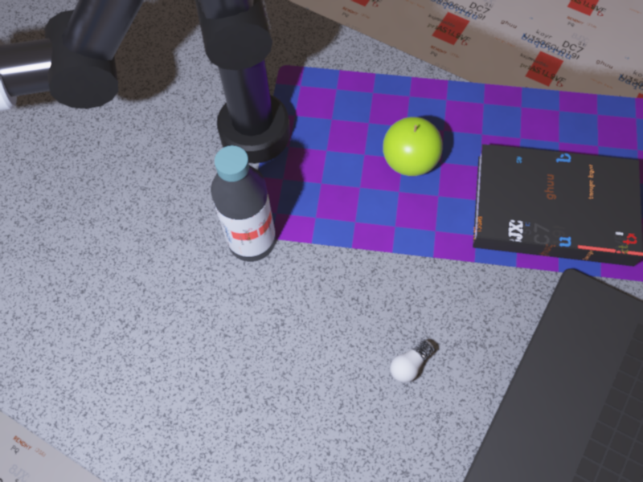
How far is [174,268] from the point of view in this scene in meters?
0.810

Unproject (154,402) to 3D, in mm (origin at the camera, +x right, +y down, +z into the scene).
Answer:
(-167, 162, 747)

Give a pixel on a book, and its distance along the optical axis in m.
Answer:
[559,205], 0.799 m

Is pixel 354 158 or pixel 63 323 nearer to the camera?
pixel 63 323

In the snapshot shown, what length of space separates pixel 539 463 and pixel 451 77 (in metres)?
0.462

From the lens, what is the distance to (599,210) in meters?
0.795

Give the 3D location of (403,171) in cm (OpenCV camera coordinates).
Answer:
(9.1, -7.7, 82.1)

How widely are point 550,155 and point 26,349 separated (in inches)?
23.62

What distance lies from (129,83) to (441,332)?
0.486m

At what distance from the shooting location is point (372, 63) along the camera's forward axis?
923 millimetres

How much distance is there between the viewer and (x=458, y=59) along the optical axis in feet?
6.371

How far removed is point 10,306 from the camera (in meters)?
0.797

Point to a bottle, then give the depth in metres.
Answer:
(243, 206), 0.702 metres

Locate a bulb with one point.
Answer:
(411,361)

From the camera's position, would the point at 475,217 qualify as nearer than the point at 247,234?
No

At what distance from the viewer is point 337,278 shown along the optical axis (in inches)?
31.48

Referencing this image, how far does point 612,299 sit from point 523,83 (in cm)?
124.7

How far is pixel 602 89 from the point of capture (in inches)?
74.32

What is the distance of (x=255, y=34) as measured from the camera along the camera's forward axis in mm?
681

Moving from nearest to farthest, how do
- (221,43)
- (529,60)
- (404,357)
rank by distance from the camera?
(221,43) → (404,357) → (529,60)
